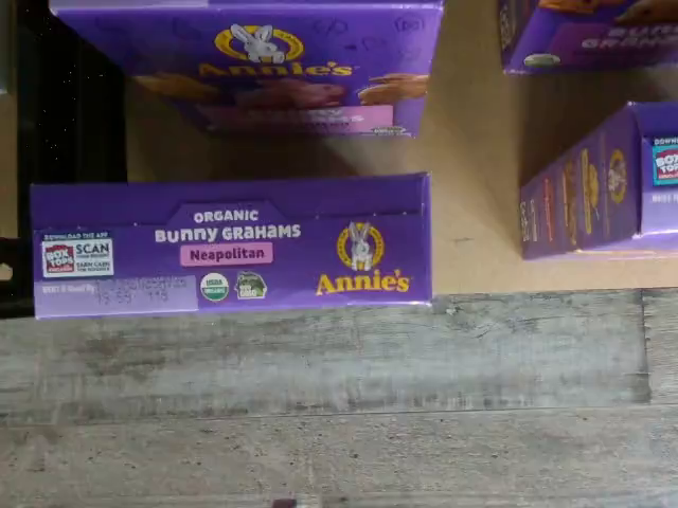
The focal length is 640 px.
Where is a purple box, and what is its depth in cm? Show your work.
Pixel: (288, 243)
Edges: (34, 252), (430, 240)
Span in the image = √((430 - 34)² + (252 - 240)²) = 396 px
Physical span ≈ 13.5 cm
Depth = focal length × physical span / span in the image = 640 × 13.5 / 396 = 21.8 cm
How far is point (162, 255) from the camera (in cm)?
21.6
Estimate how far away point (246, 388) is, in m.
0.489
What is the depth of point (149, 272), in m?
0.217
